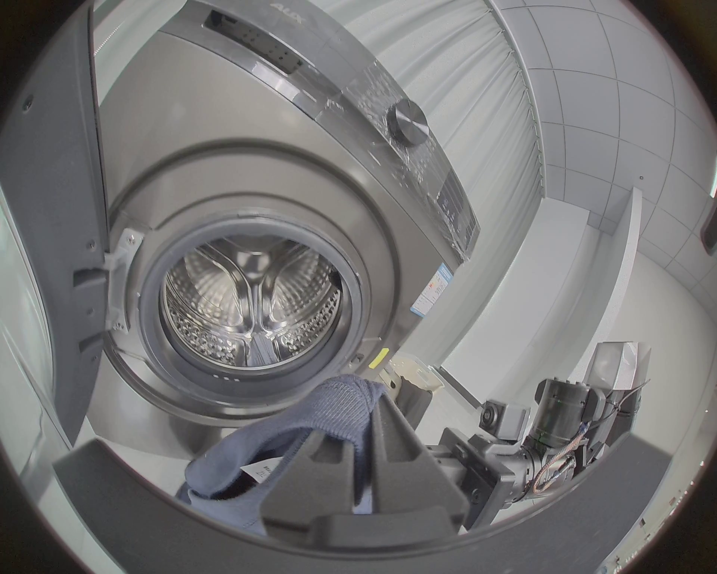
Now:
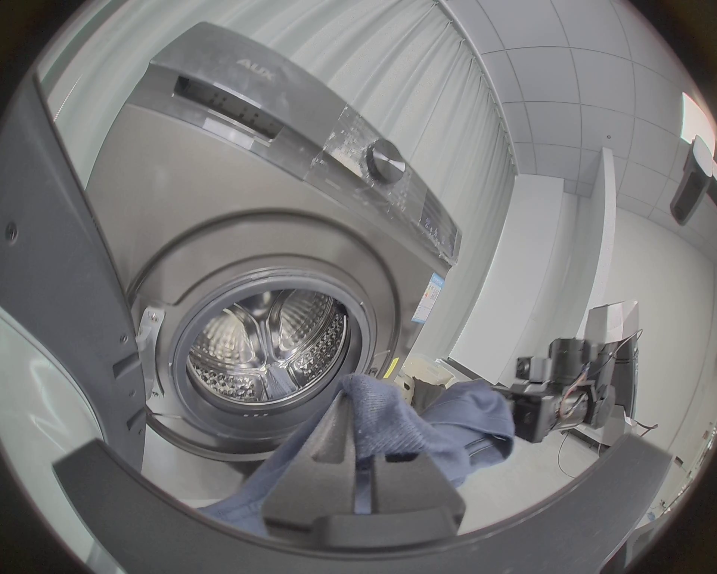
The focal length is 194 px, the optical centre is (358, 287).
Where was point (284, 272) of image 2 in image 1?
[276, 216]
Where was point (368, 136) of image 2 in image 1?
[393, 93]
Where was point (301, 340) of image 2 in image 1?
[293, 314]
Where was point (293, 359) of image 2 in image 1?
[281, 332]
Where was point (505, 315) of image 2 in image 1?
[506, 335]
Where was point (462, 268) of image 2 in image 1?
[472, 278]
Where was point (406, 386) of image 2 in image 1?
[392, 384]
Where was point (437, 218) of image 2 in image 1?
[457, 203]
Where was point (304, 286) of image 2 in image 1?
[296, 236]
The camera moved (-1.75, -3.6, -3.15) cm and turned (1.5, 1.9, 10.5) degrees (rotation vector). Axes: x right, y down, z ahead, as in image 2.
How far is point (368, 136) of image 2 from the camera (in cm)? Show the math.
Same point in image 1: (393, 93)
Lens distortion: too large to triangulate
Depth by eye ≈ 20.9 cm
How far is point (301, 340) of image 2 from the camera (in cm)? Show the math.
Same point in image 1: (293, 314)
Lens distortion: small
Without the rotation = (293, 314) rotated by (-1.5, -1.9, -10.5) degrees = (292, 332)
Parallax in x = 292 − 301 = -9 px, too small to triangulate
Depth by eye ≈ 60.9 cm
